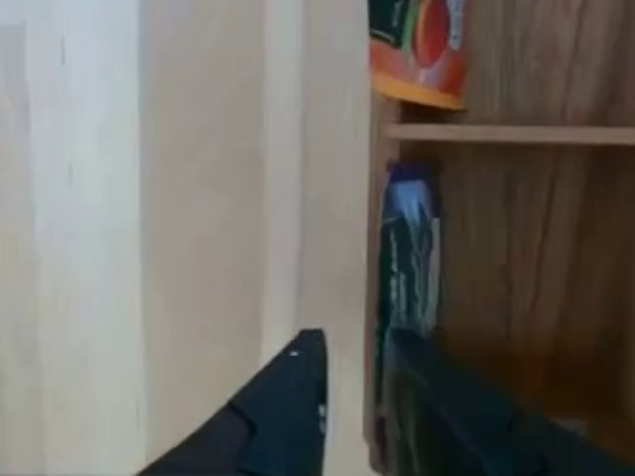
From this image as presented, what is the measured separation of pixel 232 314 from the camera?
0.213 meters

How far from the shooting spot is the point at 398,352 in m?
0.094

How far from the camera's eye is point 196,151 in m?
0.212

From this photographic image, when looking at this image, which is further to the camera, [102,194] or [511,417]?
[102,194]

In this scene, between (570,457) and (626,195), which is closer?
(570,457)

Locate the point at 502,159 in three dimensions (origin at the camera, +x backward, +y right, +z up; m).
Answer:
(-0.179, 0.053, 0.022)

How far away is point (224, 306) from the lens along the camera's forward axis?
8.40 inches

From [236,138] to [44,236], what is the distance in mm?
84

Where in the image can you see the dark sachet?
[408, 270]

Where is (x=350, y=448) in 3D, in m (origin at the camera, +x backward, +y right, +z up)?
(-0.205, 0.011, -0.070)

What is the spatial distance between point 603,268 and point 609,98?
4.8 cm

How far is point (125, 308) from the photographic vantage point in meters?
0.223

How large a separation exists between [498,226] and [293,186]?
66mm

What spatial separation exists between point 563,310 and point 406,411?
10.5 cm

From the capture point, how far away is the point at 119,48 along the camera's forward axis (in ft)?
0.711

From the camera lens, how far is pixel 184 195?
0.704 ft

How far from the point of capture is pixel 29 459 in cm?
23.8

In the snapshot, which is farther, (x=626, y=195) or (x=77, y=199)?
(x=77, y=199)
